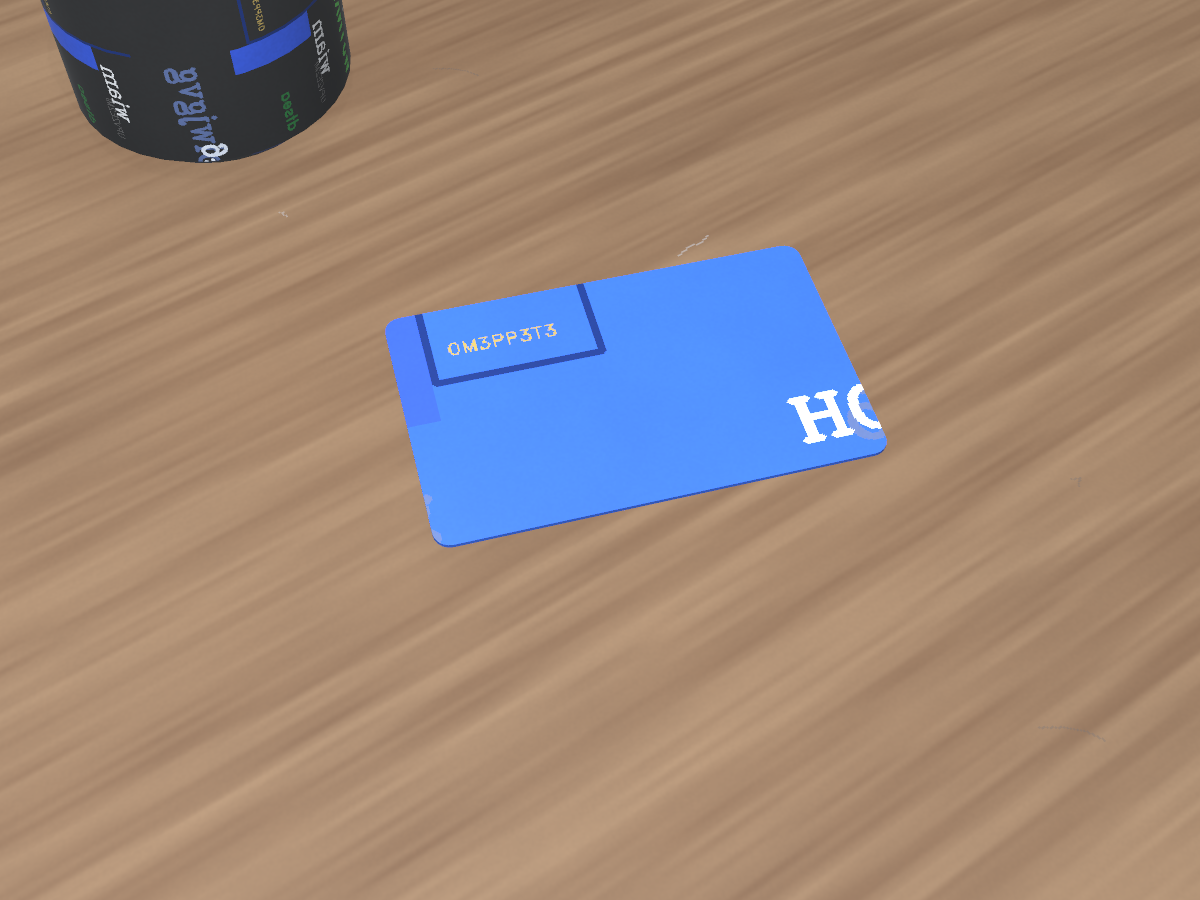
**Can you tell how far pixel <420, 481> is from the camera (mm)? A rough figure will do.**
Pixel <420, 481> appears at a camera distance of 258mm.

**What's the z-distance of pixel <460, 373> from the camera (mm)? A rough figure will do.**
From where the picture was taken, pixel <460, 373> is about 272mm away.

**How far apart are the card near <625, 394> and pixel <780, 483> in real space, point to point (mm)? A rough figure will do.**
The vector from the card near <625, 394> to pixel <780, 483> has a length of 34mm.

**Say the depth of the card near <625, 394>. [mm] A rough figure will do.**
From the viewpoint of this photo, the card near <625, 394> is 270mm away.

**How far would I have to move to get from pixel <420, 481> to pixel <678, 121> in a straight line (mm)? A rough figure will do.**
Straight-line distance, pixel <420, 481> to pixel <678, 121>: 110mm.

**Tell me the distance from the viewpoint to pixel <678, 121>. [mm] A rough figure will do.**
Pixel <678, 121> appears at a camera distance of 315mm.

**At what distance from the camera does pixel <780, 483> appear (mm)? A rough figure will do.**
From the viewpoint of this photo, pixel <780, 483> is 260mm away.

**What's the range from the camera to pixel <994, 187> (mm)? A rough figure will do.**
Pixel <994, 187> lies at roughly 305mm from the camera.

